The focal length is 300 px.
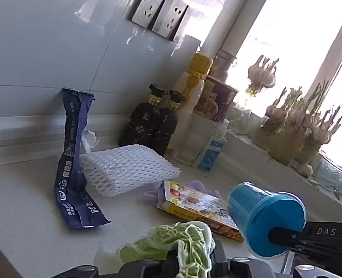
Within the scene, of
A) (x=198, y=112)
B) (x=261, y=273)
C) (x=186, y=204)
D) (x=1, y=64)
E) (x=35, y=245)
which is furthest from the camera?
(x=198, y=112)

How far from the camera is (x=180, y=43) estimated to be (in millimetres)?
666

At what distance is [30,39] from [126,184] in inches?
9.97

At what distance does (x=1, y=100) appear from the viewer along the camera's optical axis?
0.363m

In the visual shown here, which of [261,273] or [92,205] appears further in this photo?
[92,205]

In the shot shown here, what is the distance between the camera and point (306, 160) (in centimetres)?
71.4

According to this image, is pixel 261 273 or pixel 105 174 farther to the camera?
pixel 105 174

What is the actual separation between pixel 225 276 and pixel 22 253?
236 millimetres

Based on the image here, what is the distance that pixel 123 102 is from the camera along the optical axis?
0.616m

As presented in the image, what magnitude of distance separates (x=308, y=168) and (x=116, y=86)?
51.5cm

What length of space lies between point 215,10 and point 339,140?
49.6 cm

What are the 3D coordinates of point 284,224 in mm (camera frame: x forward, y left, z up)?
(301, -128, -96)

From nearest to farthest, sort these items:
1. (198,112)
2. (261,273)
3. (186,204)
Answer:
(261,273) < (186,204) < (198,112)

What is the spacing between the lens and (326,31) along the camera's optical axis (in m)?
0.753

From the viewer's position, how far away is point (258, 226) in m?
0.303

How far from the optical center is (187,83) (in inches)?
28.00

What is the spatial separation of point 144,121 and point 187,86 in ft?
0.487

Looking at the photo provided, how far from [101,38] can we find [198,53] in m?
0.307

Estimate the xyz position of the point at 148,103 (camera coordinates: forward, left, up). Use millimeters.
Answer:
(646, 50, 79)

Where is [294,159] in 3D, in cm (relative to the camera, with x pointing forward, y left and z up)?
(72.7, -32.9, -4.9)

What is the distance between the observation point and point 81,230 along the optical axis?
0.315 meters

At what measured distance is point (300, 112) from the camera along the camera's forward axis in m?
0.701
